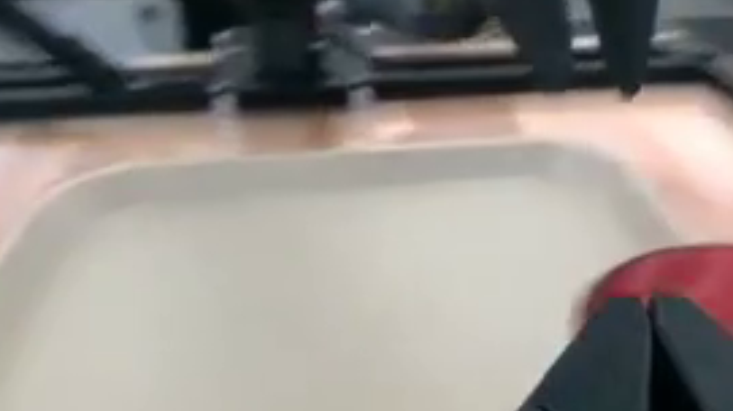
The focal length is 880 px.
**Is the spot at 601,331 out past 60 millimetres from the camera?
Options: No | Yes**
Yes

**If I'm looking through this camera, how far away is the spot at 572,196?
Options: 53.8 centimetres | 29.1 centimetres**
53.8 centimetres

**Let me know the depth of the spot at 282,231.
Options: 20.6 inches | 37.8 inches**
20.6 inches

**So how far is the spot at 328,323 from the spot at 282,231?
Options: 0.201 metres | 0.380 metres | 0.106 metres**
0.106 metres

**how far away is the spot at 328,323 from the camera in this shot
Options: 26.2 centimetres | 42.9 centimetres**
42.9 centimetres

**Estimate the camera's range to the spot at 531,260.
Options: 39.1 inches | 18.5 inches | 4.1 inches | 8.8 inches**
18.5 inches

